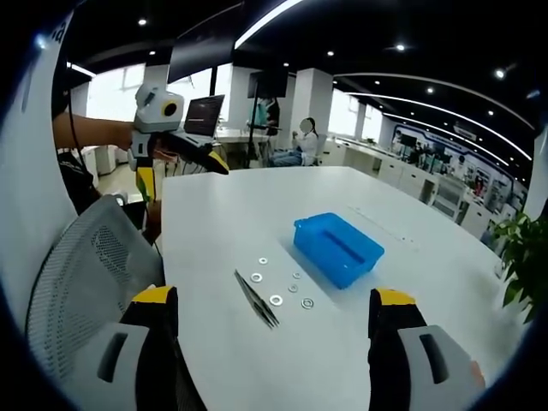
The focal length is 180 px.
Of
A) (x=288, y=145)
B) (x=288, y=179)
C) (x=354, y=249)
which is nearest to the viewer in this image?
(x=354, y=249)

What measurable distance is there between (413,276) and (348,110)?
5946 millimetres

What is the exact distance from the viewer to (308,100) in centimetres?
371.6

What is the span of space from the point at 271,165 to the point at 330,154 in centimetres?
152.0

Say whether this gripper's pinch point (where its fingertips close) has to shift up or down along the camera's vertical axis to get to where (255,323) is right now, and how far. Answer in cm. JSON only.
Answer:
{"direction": "down", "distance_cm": 9.7}

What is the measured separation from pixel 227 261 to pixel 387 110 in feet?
22.86

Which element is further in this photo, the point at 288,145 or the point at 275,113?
the point at 288,145

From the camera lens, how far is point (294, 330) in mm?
212

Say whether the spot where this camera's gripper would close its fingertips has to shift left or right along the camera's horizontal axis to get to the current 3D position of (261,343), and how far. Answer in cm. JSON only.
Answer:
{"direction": "left", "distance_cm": 2.2}

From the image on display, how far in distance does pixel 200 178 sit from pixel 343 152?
2947 millimetres

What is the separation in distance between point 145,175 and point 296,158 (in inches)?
94.37

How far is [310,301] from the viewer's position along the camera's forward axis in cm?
25.8

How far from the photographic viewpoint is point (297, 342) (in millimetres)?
195

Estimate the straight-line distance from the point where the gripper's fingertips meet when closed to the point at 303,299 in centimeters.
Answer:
16.5

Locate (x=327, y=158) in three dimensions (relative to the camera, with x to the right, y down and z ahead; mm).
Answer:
(1050, -1029, 3475)

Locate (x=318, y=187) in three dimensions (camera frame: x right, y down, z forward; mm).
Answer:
(179, -93, 735)

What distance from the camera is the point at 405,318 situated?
0.06 meters

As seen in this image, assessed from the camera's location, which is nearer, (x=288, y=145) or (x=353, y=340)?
(x=353, y=340)

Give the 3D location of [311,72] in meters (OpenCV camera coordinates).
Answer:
(0.849, -3.282, 3.364)

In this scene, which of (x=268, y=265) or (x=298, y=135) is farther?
(x=298, y=135)

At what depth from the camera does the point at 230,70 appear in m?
3.33

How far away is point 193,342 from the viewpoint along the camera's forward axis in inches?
6.66

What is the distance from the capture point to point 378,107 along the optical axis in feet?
16.02

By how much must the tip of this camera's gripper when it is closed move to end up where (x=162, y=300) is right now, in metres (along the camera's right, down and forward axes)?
(-0.069, -0.010, -0.047)

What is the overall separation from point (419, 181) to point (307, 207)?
7.784ft

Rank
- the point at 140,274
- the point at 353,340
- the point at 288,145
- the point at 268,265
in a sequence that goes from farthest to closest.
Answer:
1. the point at 288,145
2. the point at 268,265
3. the point at 140,274
4. the point at 353,340

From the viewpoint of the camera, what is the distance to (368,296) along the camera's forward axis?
268mm
